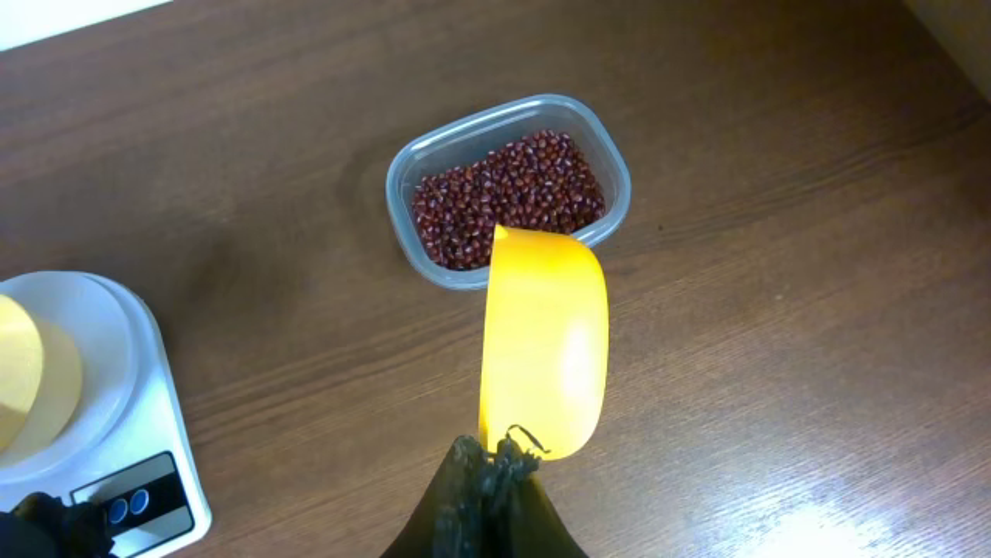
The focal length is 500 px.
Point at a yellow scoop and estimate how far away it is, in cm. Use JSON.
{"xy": [545, 351], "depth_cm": 10.0}
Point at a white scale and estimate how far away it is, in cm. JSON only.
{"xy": [115, 464], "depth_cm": 33.4}
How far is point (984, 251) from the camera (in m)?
0.406
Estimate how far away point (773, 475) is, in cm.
35.3
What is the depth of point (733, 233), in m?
0.411
